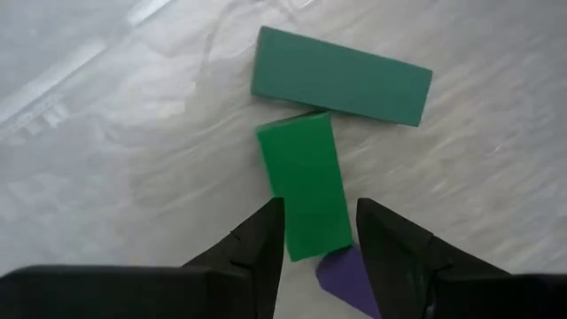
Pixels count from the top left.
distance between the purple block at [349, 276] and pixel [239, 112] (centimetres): 9
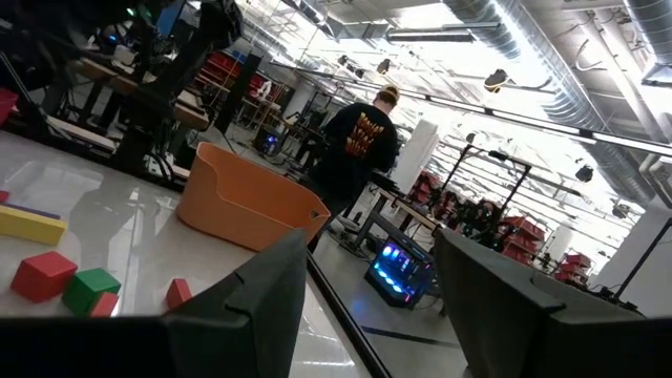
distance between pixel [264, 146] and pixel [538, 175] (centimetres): 373
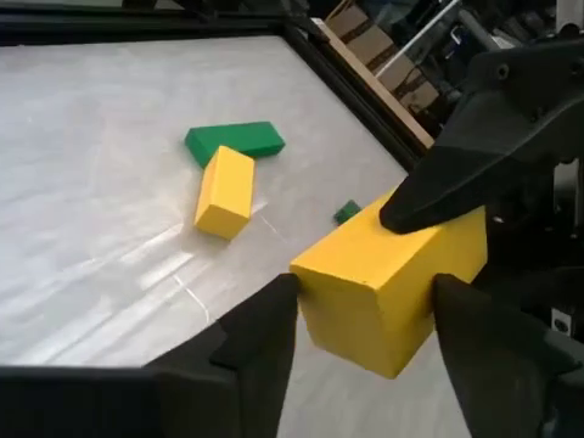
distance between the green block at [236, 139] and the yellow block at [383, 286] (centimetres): 27
